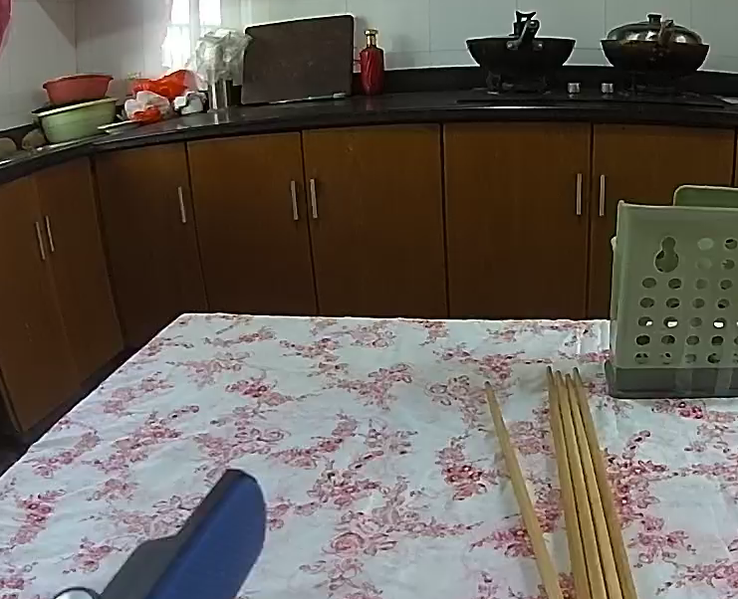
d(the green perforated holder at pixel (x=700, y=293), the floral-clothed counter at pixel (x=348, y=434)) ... 25.2 cm
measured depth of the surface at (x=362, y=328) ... 56.3 cm
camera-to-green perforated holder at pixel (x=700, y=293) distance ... 36.0 cm
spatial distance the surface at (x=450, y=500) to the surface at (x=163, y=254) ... 168.6 cm
